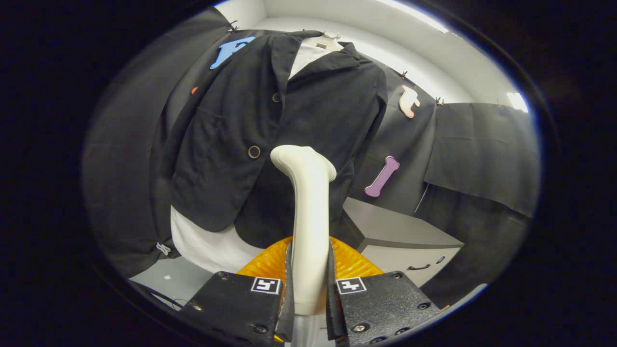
How much is the distance from the grey cabinet seen at (x=399, y=232) to the black jacket seen at (x=270, y=125)? Report lengths in inches. 15 inches
Tell which is farther away: the grey cabinet seen at (x=399, y=232) or the white shirt seen at (x=207, y=241). The grey cabinet
What distance separates the white shirt seen at (x=207, y=241) from the spot at pixel (x=246, y=87)? Report lengths in inches. 14 inches
